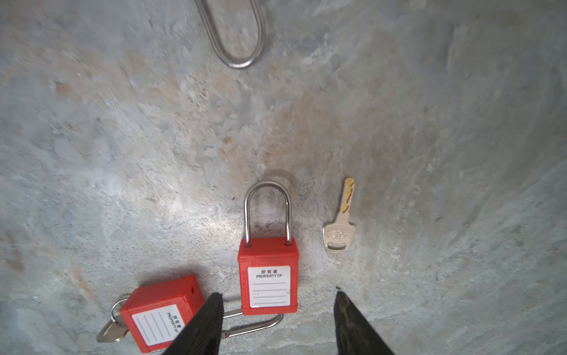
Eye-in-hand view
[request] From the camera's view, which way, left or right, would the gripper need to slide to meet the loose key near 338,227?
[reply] right
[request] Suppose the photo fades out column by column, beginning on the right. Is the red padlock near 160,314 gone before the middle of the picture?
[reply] no
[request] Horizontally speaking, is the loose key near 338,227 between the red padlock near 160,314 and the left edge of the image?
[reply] no
